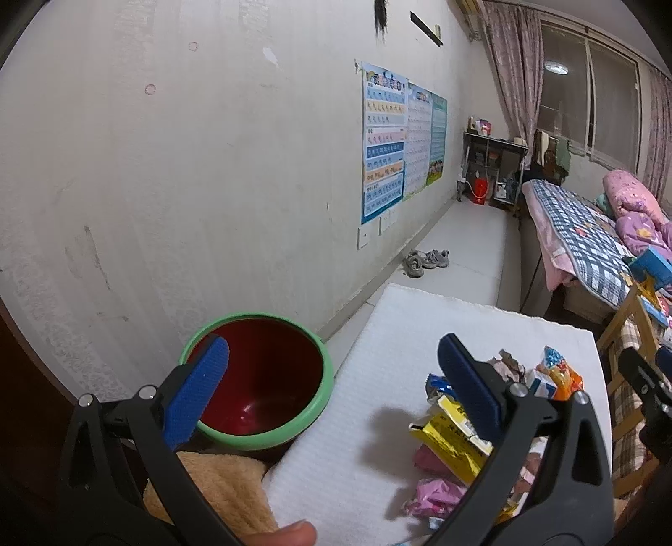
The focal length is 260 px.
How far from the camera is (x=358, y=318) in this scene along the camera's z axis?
1089 mm

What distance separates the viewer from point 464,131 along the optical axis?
2.115m

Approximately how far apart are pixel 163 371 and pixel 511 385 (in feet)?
1.984

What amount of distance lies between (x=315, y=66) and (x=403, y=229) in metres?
0.989

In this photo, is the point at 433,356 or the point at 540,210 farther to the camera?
the point at 540,210

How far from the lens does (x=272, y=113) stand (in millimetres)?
476

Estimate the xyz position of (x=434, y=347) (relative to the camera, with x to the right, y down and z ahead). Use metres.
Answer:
(0.170, 0.143, 0.402)

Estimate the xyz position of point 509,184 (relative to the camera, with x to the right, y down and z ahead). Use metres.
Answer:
(1.808, -0.821, 2.137)

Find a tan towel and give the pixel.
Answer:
(219, 484)

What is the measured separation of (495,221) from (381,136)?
172.0 centimetres

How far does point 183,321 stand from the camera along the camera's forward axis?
46.2 cm

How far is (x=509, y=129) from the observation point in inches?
80.76

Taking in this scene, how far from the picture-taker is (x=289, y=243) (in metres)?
0.664

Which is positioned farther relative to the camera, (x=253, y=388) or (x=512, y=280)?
(x=512, y=280)

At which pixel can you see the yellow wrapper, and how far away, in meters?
(454,441), 0.196 meters

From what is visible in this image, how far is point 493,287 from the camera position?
4.022ft

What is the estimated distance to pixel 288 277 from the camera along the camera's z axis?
0.703m

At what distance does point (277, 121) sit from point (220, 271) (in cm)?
34.9

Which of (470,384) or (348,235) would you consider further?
(348,235)
